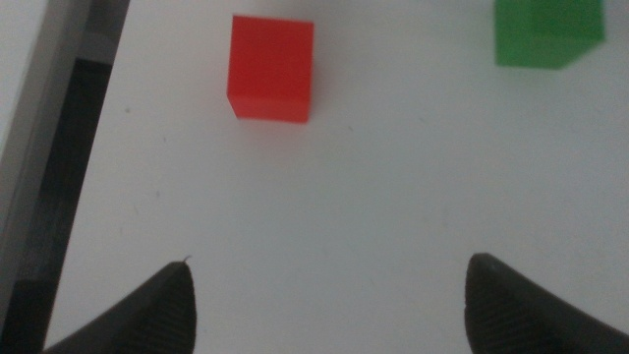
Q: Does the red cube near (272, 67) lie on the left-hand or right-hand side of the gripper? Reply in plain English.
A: The lateral correction needed for the red cube near (272, 67) is to the left.
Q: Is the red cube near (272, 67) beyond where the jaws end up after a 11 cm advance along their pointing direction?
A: Yes.
